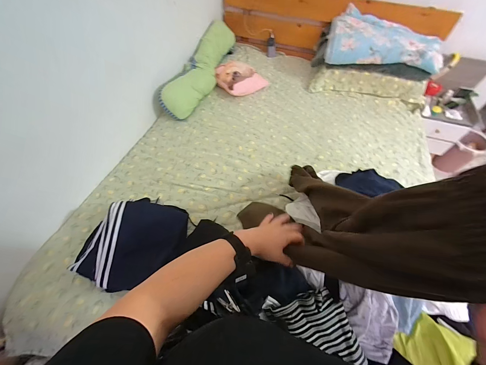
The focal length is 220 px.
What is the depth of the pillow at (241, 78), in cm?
133.1
